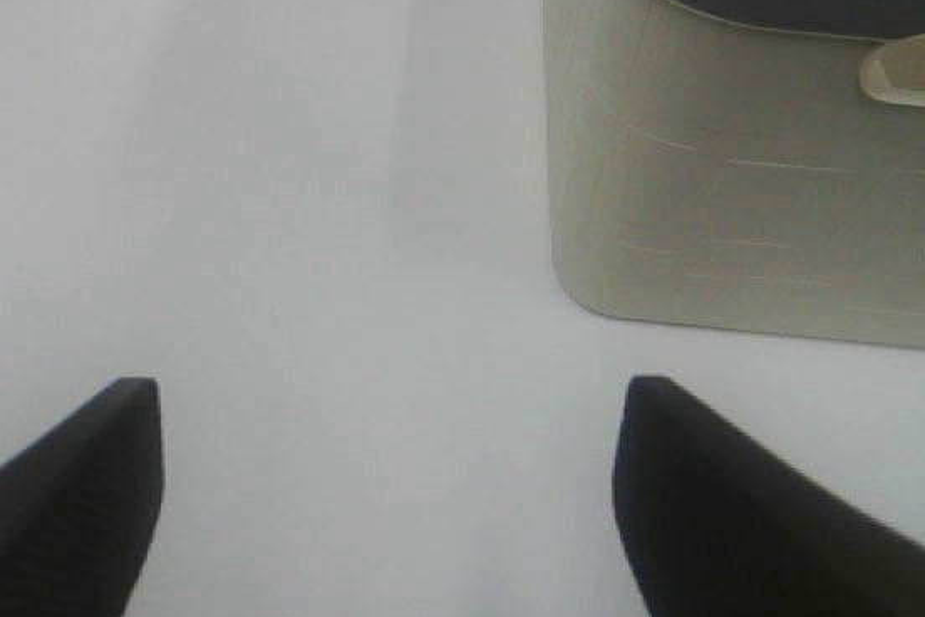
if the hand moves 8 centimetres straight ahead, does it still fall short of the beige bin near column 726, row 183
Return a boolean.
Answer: True
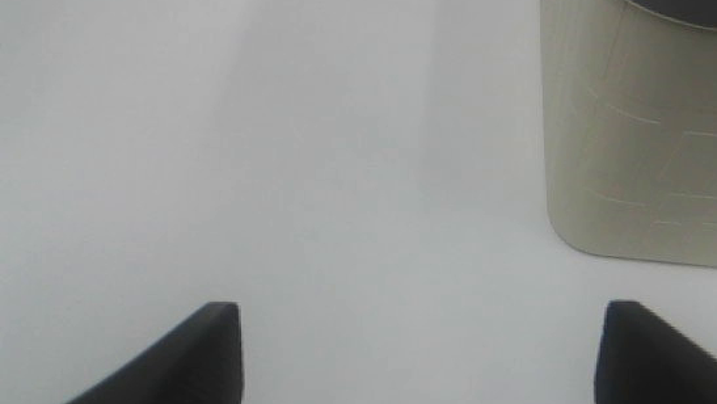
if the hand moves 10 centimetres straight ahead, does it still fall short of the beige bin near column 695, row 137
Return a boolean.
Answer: True
